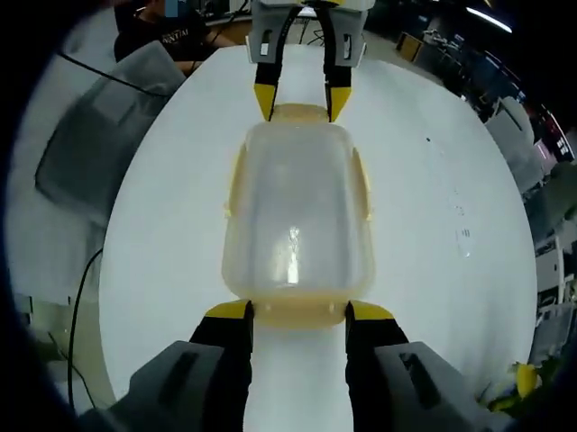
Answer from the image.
> I wonder if pixel (394, 193) is further away from the camera than pixel (417, 116). (yes/no)
No
> What margin of depth does pixel (366, 90) have over pixel (389, 267)?
6 inches
> depth of pixel (184, 332)
6 inches
> Report the depth value at pixel (389, 269).
8 inches
> Determine whether pixel (167, 177) is positioned at a distance of less than 20 inches from the camera. (yes/no)
Yes
> Please give distance of pixel (389, 269) from pixel (366, 90).
16 inches
> I'm wondering how far pixel (184, 332) is from pixel (389, 267).
10 inches
> What is the distance between pixel (394, 193) and pixel (167, 177), measured point to point?
13 inches
